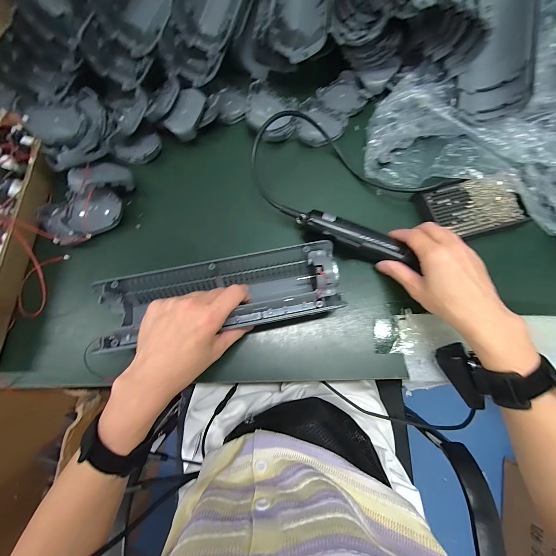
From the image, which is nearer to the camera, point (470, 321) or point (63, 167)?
point (470, 321)

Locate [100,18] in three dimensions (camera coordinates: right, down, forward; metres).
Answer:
(-0.245, -0.359, 0.361)

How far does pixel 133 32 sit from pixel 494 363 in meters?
0.642

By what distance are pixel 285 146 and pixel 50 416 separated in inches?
38.98

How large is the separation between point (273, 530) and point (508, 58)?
637mm

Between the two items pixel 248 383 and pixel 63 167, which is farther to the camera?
pixel 248 383

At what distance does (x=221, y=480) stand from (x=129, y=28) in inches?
25.53

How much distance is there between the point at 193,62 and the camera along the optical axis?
1.398 ft

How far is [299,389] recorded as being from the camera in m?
0.502

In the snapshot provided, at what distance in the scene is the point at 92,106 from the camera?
0.413m

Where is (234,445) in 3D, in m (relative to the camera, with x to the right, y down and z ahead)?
(-0.059, 0.227, 0.355)

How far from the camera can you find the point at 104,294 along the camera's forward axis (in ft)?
1.092

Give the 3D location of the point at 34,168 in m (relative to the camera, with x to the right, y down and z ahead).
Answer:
(-0.344, -0.155, 0.369)

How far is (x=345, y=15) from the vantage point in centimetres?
36.9

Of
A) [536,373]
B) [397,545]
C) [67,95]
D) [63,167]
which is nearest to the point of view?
[536,373]

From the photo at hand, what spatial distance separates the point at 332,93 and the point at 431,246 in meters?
0.325

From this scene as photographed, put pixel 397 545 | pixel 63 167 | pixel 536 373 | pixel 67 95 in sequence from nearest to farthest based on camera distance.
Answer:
pixel 536 373, pixel 397 545, pixel 63 167, pixel 67 95

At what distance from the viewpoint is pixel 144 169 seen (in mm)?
415

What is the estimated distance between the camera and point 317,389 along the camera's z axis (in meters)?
0.488

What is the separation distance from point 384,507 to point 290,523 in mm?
135

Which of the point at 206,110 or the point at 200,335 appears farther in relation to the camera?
the point at 206,110

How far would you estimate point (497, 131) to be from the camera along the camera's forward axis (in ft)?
1.306

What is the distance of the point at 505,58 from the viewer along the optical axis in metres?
0.370
